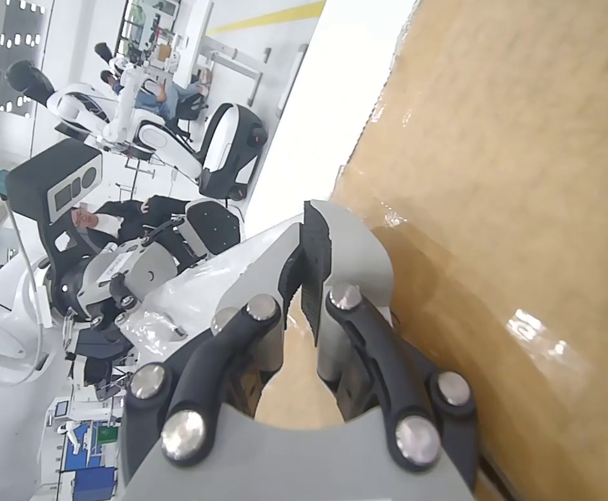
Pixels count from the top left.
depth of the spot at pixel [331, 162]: 413 millimetres
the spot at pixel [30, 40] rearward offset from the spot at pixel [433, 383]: 4987 millimetres
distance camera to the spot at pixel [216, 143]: 2036 millimetres
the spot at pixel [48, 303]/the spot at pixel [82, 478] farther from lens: the spot at pixel [82, 478]
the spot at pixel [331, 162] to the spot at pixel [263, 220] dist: 214 millimetres
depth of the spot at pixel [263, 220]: 582 millimetres
